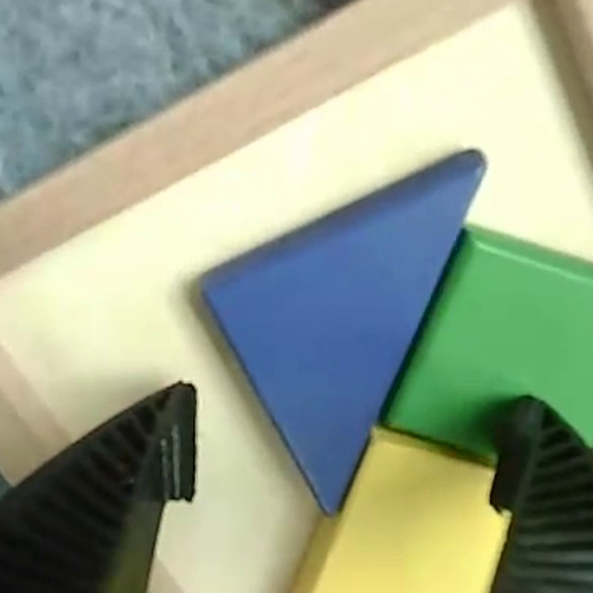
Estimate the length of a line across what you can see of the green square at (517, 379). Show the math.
Actual span ≈ 3.7 cm
Opposite edges: (480, 460), (574, 258)
Span in the image = sqrt((574 - 480)^2 + (460 - 258)^2) = 223 px
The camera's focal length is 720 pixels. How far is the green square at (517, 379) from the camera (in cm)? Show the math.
Depth = focal length * actual span / span in the image = 720 * 3.7 / 223 = 11.9 cm
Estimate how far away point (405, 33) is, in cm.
9.7
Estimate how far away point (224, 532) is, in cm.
13.3
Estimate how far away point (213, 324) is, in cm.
11.9
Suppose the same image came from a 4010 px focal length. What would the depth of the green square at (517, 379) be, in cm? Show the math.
Depth = focal length * actual span / span in the image = 4010 * 3.7 / 223 = 66.5 cm
